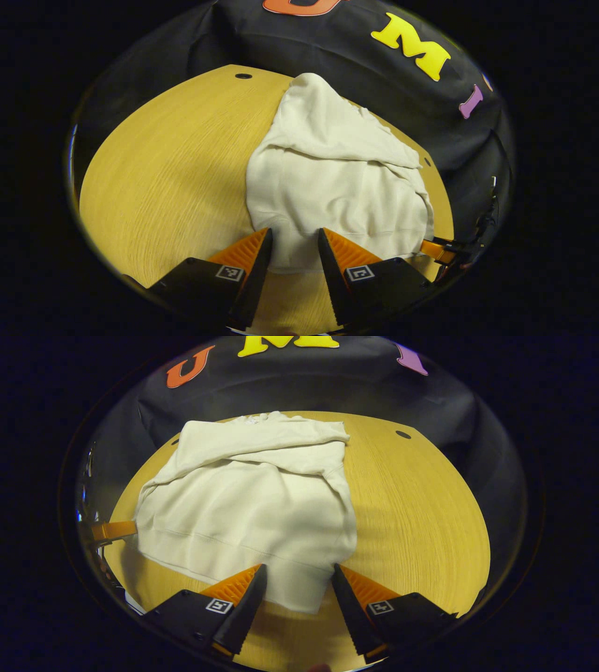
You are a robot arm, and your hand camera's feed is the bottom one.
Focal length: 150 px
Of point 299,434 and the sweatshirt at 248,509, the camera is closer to the sweatshirt at 248,509.
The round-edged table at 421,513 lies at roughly 0.178 m from the camera.
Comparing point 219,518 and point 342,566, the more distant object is point 219,518.
